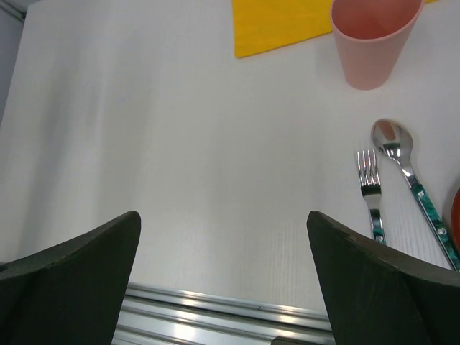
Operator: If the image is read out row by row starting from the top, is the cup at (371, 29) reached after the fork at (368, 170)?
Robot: no
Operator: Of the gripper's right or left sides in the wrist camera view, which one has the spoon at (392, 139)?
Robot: right
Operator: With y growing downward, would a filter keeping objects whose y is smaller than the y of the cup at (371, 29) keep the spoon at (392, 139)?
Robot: no
